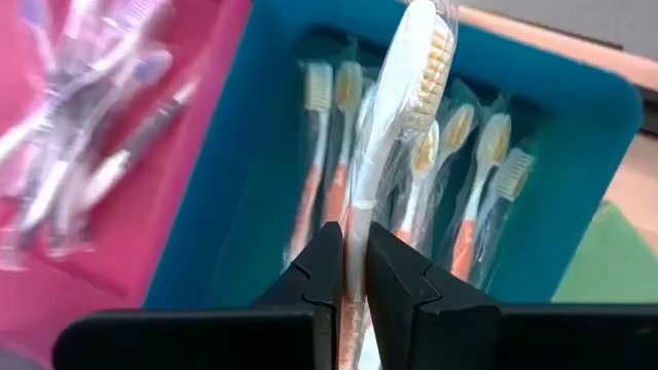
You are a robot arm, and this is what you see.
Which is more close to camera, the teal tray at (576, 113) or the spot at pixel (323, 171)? The teal tray at (576, 113) is nearer.
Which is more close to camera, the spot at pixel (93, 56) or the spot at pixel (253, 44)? Closer: the spot at pixel (253, 44)
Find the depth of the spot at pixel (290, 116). 22.6 cm or so.
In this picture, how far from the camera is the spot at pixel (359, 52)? About 20.1 cm from the camera.
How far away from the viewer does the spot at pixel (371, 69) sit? The camera is 20.0 cm from the spot at pixel (371, 69).
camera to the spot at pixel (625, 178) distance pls Depth: 20.1 cm.
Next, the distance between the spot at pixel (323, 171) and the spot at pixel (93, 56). It comes to 16.9 cm.
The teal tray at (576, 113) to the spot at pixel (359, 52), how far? roughly 11.9 cm
